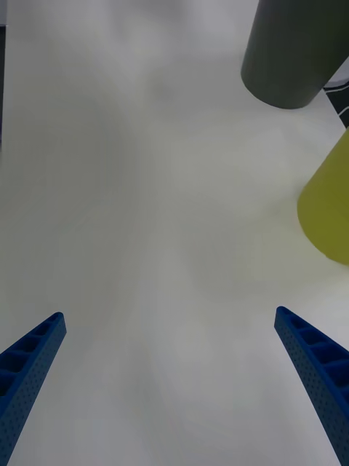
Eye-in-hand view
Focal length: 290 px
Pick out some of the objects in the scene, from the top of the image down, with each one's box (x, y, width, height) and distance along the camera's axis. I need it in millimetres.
- dark green cup: [241, 0, 108, 108]; 439 mm
- yellow cup: [297, 130, 52, 134]; 380 mm

